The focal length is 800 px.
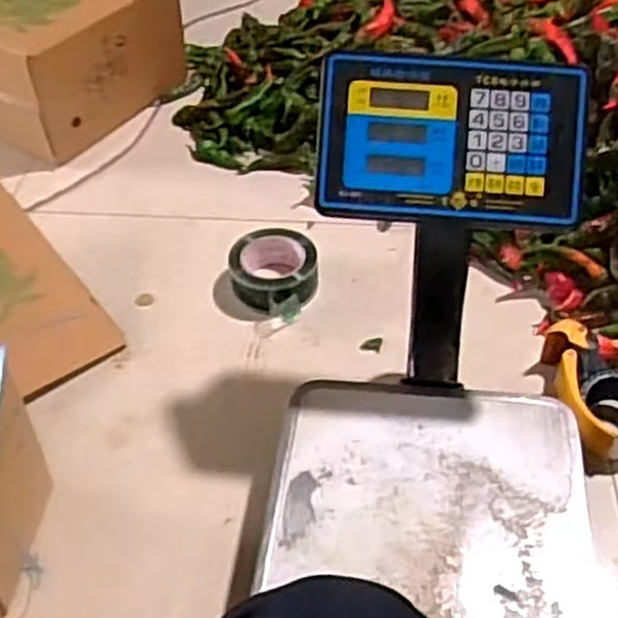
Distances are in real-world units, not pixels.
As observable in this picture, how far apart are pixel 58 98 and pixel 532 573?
0.904 m

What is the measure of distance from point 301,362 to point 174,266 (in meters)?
0.241

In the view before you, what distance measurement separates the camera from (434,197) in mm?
712

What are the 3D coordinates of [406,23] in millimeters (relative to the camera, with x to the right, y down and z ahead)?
(154, -448, 1240)

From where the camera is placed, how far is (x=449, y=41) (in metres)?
1.194

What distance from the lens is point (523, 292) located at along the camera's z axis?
1039 millimetres

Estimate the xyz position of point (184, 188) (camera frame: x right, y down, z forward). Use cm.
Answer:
(-18.0, -17.8, 121.4)

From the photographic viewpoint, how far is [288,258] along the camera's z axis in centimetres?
107.3

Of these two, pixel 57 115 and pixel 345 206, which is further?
pixel 57 115

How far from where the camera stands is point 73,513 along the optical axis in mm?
868

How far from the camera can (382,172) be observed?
71.9cm

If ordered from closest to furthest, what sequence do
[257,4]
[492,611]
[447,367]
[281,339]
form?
[492,611], [447,367], [281,339], [257,4]

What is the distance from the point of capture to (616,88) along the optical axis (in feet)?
3.339

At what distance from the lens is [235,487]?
0.880 metres

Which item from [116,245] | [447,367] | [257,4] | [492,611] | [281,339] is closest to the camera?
[492,611]

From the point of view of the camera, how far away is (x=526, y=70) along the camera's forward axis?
69.2 cm

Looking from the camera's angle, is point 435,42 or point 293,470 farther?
point 435,42

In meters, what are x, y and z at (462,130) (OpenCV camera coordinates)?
(0.139, -0.160, 0.705)

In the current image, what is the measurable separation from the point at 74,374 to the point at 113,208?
0.968 feet

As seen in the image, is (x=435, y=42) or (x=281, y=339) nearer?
(x=281, y=339)

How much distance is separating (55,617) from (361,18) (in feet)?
3.107

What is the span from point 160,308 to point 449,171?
0.487 meters

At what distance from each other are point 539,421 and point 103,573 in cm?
46.9
